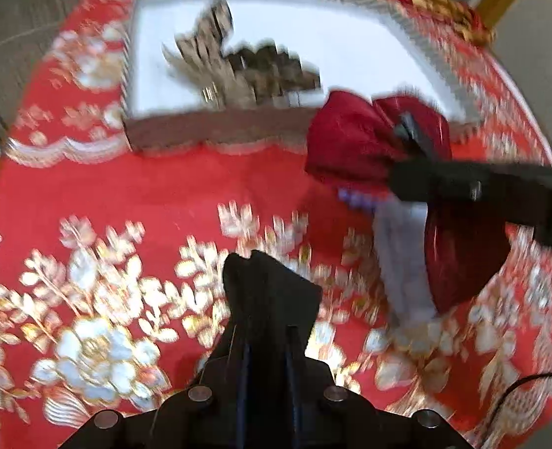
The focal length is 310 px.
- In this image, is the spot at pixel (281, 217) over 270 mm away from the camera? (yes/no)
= No
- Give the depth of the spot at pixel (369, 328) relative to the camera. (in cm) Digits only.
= 18.0
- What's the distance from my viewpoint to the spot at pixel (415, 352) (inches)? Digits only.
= 7.1
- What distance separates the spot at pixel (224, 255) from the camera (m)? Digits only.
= 0.177
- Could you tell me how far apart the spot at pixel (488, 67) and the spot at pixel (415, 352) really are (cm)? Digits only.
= 58.2
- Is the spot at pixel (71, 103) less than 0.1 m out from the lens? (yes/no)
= No
